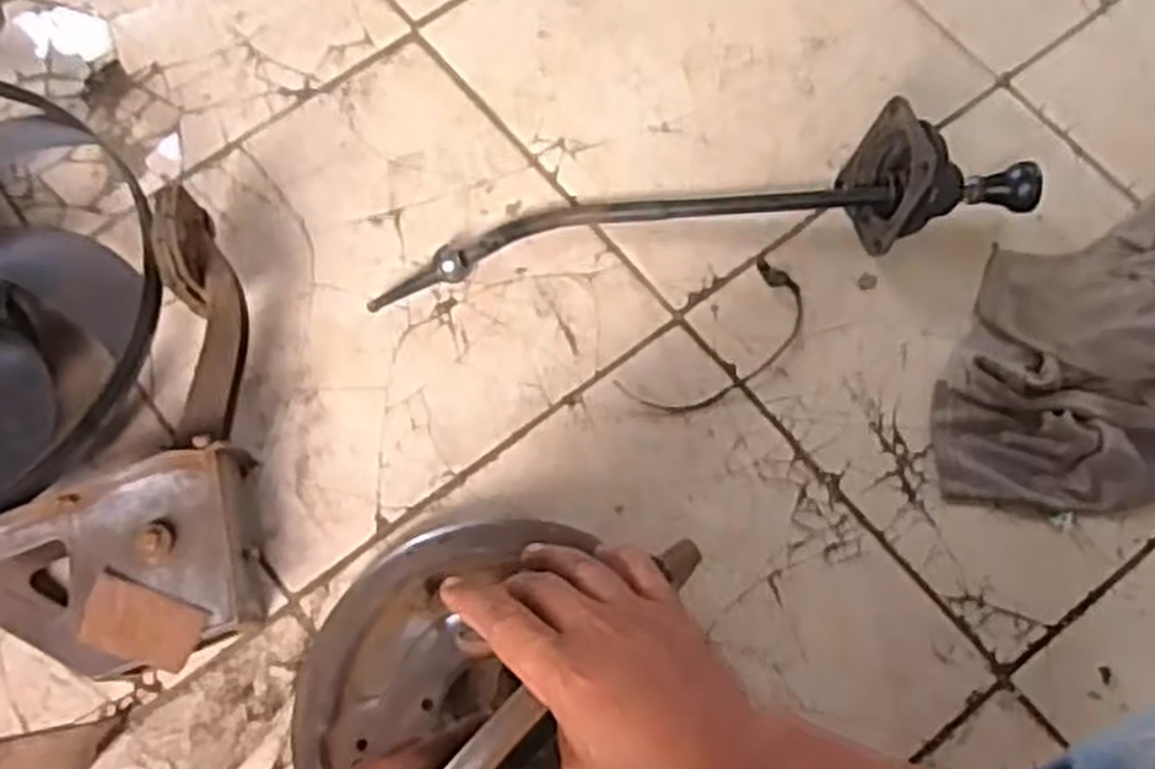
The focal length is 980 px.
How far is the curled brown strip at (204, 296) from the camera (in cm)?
78.1
